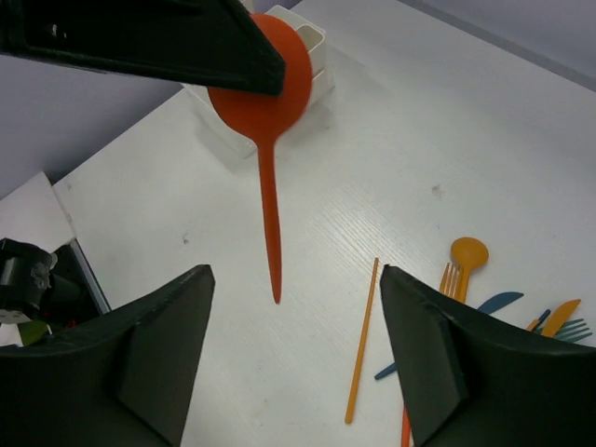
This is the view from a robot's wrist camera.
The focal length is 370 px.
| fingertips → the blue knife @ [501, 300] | 346 millimetres |
